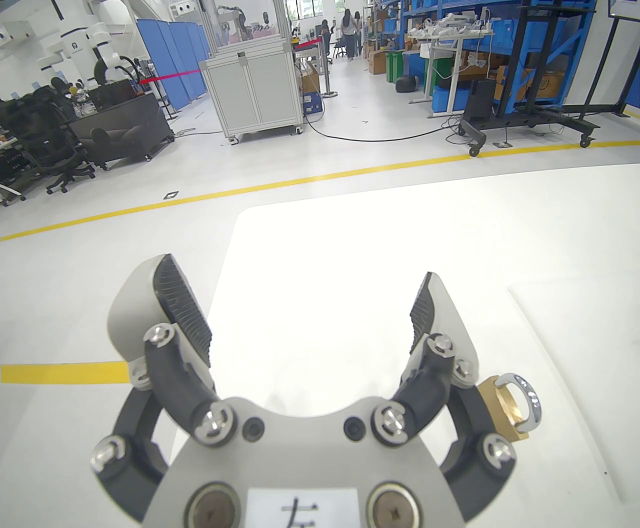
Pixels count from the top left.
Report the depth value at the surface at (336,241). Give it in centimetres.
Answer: 35.9 cm
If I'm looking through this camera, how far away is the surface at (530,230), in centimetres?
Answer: 31.3 cm
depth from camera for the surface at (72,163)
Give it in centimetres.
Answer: 296.8 cm
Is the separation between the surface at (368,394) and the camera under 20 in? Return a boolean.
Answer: True
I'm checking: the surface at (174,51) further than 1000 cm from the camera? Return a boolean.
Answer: False
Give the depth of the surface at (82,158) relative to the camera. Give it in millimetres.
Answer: 3035 mm
